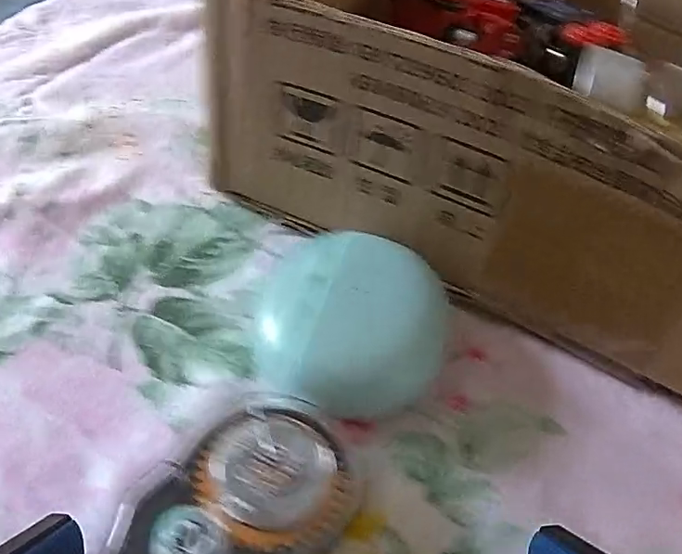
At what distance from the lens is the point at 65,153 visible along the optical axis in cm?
24.0

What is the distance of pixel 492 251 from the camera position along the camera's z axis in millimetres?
190

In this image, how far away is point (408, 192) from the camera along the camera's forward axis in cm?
19.2

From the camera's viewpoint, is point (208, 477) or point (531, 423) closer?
point (208, 477)

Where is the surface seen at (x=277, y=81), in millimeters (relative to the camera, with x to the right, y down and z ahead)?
(-17, -55, 189)

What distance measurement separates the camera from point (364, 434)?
171 mm

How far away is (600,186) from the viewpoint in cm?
16.1

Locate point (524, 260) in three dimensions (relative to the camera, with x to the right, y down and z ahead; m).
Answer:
(0.050, -0.005, 0.186)

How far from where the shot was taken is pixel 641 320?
17.7 centimetres

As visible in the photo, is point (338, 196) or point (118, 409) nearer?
point (118, 409)

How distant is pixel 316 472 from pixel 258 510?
0.054 feet

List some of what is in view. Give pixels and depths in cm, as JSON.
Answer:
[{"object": "cardboard box", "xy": [610, 213], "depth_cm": 16.4}]

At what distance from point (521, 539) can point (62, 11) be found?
1.104 ft

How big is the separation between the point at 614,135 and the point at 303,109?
0.085 m

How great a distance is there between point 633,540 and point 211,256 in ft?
0.483

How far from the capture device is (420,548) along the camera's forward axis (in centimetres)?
15.1

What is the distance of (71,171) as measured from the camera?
0.233 meters
